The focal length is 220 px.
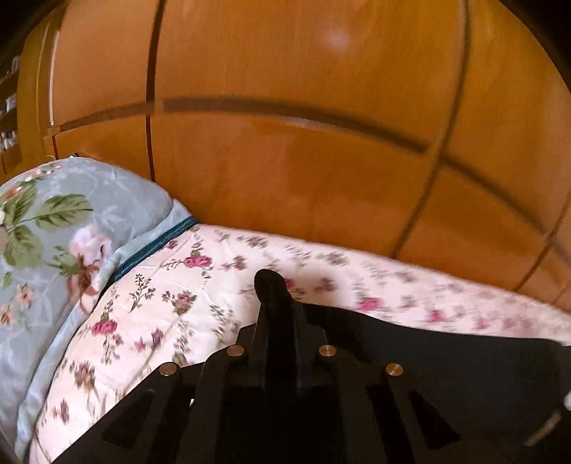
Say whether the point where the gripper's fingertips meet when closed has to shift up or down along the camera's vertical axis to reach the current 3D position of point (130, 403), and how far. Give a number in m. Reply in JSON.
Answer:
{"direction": "down", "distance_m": 0.017}

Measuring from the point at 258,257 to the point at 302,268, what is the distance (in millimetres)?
47

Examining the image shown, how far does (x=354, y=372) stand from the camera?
0.216 feet

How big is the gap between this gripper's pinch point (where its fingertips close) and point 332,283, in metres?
0.104

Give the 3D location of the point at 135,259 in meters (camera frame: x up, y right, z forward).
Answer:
(-0.012, -0.155, 0.198)

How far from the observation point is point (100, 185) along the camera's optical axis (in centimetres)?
19.4

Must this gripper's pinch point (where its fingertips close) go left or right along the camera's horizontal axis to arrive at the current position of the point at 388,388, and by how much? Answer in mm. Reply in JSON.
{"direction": "right", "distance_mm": 38}

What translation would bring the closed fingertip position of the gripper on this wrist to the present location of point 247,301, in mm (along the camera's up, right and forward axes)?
(-13, -29, 58)

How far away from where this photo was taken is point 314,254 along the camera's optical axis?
0.251 m

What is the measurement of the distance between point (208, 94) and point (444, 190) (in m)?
0.318

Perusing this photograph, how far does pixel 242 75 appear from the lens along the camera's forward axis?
0.187 meters

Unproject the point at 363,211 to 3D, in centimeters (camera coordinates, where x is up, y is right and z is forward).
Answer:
(4.6, 10.6, 26.6)

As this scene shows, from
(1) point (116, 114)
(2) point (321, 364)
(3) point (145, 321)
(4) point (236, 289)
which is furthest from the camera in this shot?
(1) point (116, 114)

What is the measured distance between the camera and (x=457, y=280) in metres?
0.252

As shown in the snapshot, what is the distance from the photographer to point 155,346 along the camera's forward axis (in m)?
0.139

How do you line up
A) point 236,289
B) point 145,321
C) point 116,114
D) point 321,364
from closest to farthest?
point 321,364 < point 145,321 < point 236,289 < point 116,114

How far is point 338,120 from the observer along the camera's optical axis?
20.6cm

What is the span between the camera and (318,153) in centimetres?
23.3

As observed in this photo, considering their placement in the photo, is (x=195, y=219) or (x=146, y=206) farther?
(x=195, y=219)

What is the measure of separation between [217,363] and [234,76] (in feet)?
0.867

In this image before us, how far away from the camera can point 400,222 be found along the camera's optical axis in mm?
263

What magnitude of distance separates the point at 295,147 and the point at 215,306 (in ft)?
0.618

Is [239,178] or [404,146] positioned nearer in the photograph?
[404,146]

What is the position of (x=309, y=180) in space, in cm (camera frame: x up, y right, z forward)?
(8.1, 3.5, 25.4)

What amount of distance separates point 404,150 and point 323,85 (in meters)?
0.117

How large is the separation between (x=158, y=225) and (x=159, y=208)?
2.3cm
